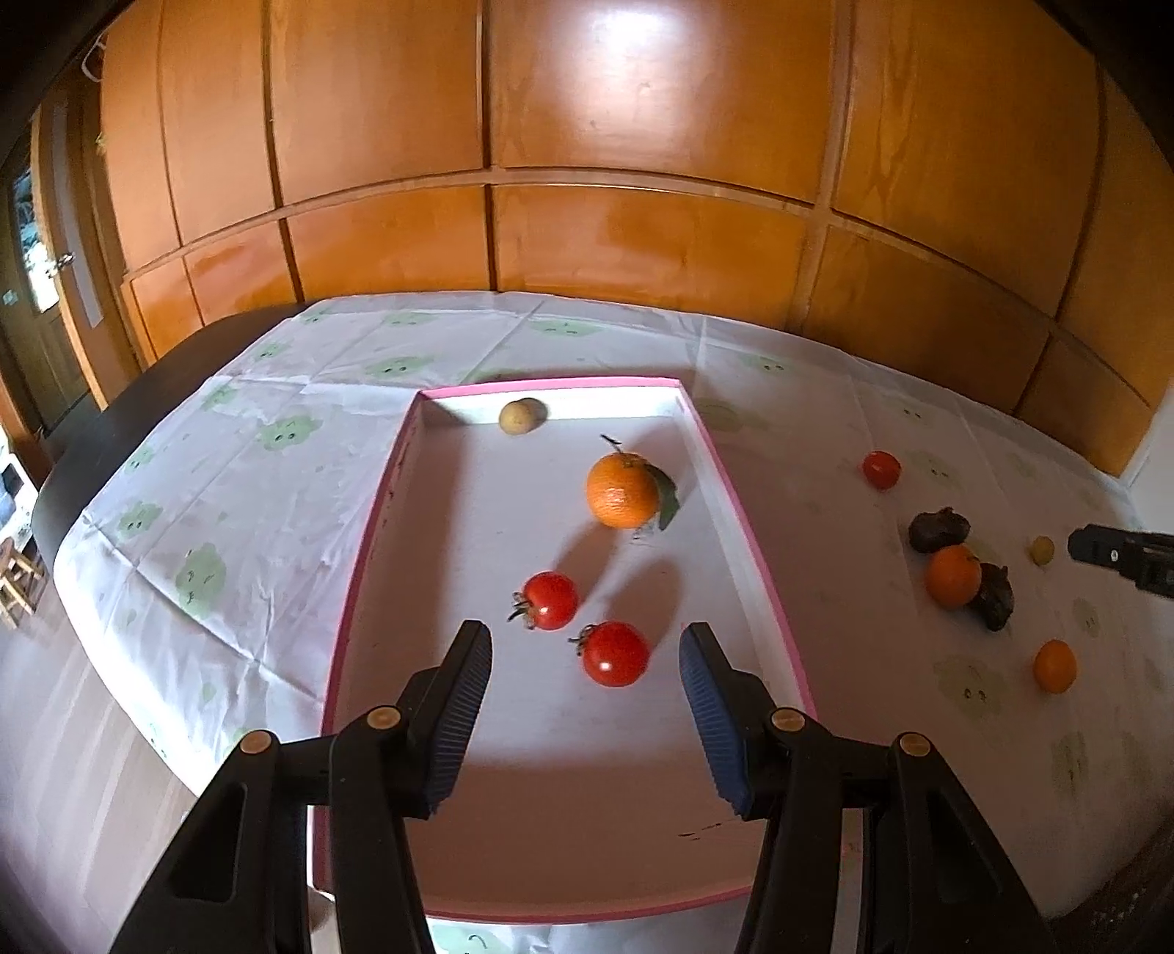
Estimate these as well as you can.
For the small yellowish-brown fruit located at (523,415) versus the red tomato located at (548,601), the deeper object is the small yellowish-brown fruit.
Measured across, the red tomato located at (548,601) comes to 1 inch.
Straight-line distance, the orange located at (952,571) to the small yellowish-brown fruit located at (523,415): 11 inches.
